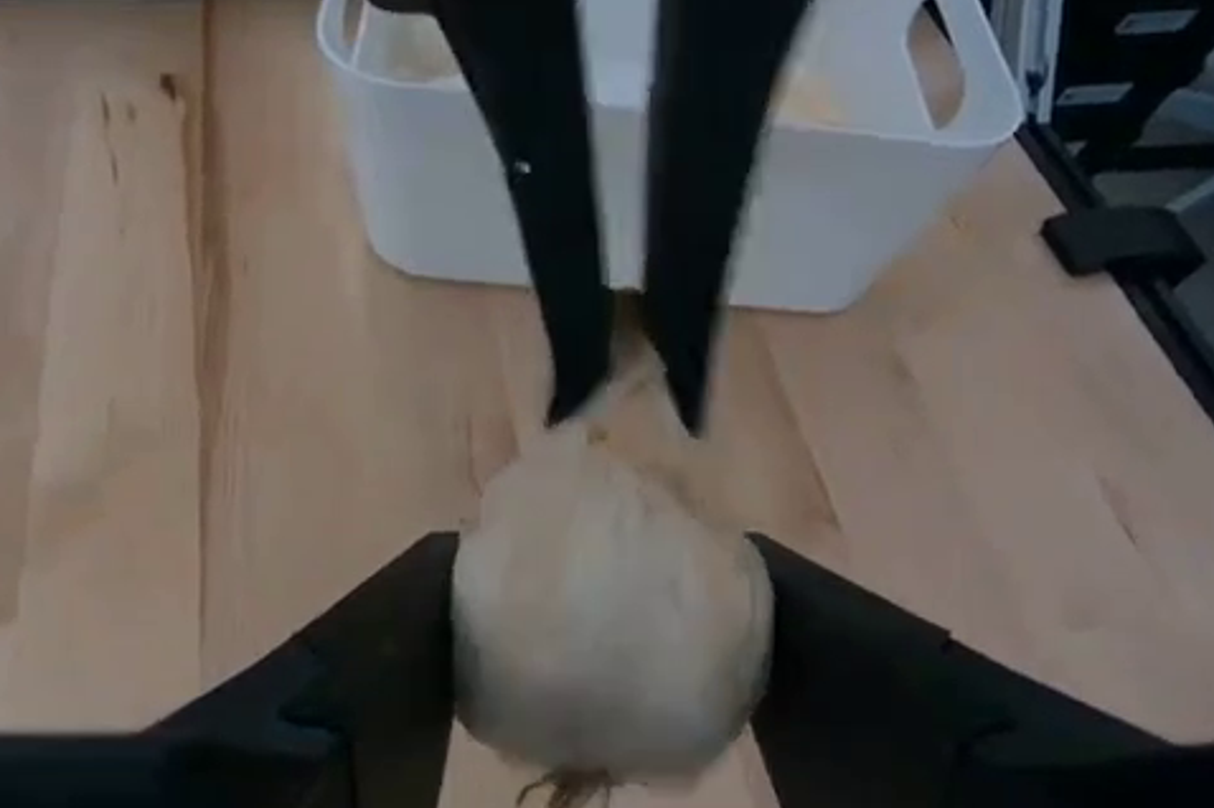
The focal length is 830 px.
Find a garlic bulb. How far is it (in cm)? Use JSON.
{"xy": [613, 595], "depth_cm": 8.5}
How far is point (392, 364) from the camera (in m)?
0.259
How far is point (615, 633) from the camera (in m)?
0.084
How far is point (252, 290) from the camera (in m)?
0.268
